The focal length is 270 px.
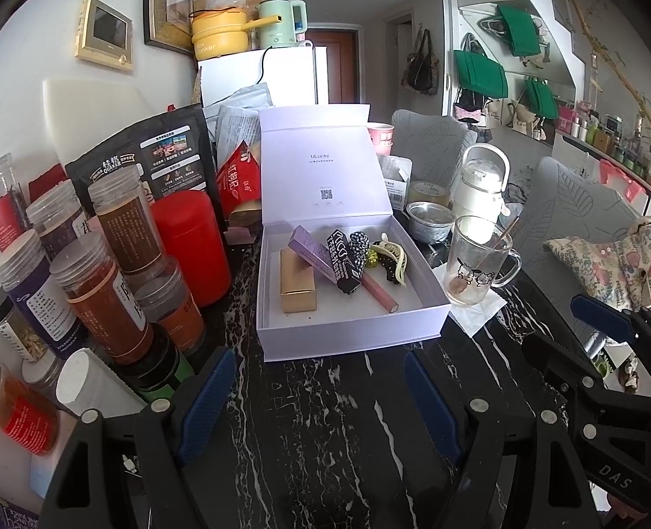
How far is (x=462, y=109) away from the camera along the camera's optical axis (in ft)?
5.03

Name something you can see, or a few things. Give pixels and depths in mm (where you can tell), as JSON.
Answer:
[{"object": "gold-framed panel", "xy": [105, 34]}, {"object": "white wall", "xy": [25, 101]}, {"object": "black marble-veined table", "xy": [352, 424], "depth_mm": 233}]

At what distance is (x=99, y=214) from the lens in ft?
0.61

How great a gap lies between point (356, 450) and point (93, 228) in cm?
34.1

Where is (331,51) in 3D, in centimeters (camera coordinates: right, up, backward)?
(10.8, 299.8, -290.2)

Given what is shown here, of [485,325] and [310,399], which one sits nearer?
[310,399]

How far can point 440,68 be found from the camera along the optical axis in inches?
59.23

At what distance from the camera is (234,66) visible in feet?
2.54

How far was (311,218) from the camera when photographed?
43.7cm

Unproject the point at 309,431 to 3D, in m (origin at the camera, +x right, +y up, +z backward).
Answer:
(-0.015, -0.164, -0.228)

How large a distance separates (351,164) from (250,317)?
0.33m

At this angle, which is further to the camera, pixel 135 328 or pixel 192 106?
pixel 192 106

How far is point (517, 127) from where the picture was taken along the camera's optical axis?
1.70m

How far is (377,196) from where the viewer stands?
18.04 inches

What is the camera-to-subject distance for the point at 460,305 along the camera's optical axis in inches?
13.84

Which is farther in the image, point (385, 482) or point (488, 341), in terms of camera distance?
point (488, 341)

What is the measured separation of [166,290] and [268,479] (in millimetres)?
216

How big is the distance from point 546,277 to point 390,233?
0.41 m
